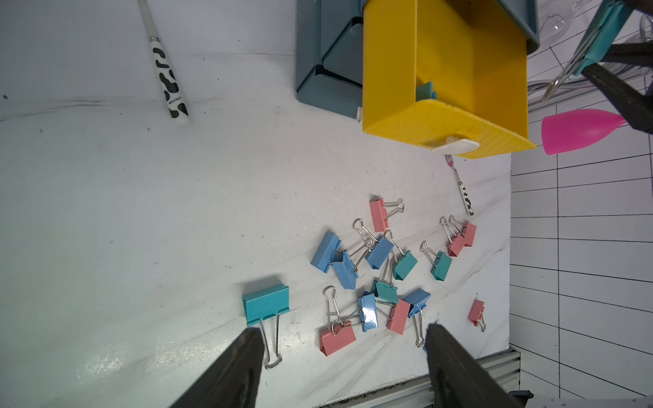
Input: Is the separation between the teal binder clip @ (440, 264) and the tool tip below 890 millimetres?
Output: yes
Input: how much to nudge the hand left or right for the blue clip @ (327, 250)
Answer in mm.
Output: left by 14 millimetres
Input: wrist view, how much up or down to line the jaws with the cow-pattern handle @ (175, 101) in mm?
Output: up by 71 millimetres
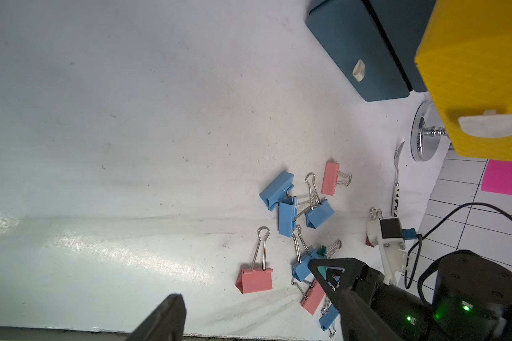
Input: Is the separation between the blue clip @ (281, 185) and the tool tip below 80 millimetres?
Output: no
